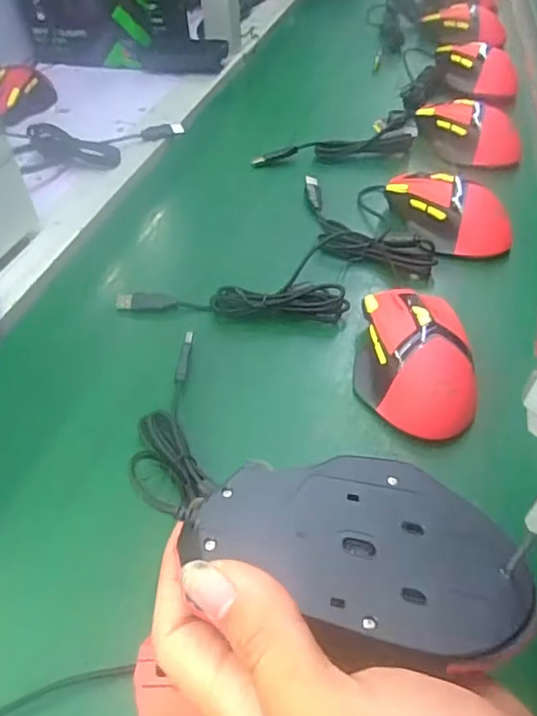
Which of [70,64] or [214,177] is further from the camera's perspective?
[70,64]

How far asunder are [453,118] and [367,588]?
535mm

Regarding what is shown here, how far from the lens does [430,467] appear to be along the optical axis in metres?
0.34

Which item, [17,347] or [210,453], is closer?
[210,453]

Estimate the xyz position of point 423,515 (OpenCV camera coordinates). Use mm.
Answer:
(56, 57, 201)

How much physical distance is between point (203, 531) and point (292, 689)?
60 mm

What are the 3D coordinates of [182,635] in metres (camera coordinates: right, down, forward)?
(-0.029, 0.093, 0.186)

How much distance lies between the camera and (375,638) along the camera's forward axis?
0.16 m

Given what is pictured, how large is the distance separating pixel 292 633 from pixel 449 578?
2.40 inches

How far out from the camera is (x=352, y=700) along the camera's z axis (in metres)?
0.13

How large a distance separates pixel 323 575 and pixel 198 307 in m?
0.28

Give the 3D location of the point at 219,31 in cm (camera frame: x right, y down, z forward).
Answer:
(-7.4, -48.9, 83.1)

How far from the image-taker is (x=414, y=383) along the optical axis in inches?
13.27

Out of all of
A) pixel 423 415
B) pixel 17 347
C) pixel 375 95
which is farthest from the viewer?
pixel 375 95

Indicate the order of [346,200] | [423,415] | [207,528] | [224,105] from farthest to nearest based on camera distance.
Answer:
[224,105], [346,200], [423,415], [207,528]

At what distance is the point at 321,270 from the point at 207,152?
0.762 ft

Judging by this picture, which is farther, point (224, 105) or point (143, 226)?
point (224, 105)

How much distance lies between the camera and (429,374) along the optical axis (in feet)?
1.10

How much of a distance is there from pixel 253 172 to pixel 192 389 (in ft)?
1.00

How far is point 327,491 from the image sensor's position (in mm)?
204

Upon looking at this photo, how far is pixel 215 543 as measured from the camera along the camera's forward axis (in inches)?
7.25

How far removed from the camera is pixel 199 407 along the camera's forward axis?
13.98 inches

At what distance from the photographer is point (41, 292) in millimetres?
454
